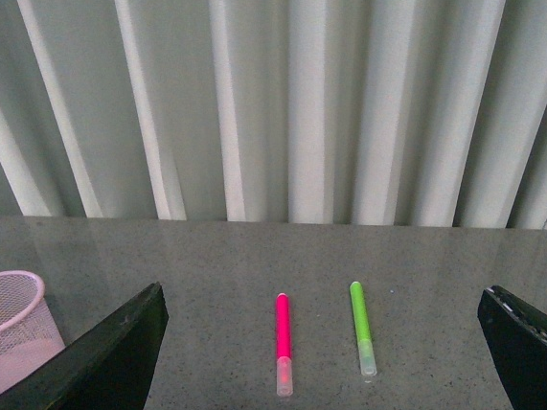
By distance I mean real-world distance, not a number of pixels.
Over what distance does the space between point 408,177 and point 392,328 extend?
29.3cm

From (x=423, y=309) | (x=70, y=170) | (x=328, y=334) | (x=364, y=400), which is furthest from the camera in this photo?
(x=70, y=170)

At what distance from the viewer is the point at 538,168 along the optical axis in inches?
23.08

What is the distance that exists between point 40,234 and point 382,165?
0.574 metres

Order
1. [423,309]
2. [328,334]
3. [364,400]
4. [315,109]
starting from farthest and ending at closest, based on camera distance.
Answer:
[315,109] > [423,309] > [328,334] > [364,400]

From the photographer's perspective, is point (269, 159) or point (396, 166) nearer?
point (396, 166)

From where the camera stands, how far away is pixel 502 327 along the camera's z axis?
0.284ft

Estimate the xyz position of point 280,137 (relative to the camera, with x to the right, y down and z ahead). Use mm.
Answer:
(11, -109, 621)

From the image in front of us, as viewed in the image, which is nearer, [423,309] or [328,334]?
[328,334]

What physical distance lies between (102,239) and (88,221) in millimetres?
68

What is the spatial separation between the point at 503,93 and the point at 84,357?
2.031 ft

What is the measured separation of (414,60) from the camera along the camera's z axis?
0.514 m

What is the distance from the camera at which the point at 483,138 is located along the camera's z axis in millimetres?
578

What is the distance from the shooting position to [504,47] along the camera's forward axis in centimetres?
51.4

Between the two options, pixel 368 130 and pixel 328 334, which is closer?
pixel 328 334

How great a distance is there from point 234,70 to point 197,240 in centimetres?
26.6

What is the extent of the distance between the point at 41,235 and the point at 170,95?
322mm

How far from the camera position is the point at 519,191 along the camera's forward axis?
0.622 metres

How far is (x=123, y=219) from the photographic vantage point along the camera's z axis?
0.675 metres

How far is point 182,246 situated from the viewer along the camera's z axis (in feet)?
1.974

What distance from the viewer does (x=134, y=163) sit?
2.258 ft

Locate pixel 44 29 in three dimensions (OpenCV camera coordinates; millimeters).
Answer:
(-307, -236, 519)

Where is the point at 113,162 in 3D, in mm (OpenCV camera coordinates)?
(-275, -73, 663)
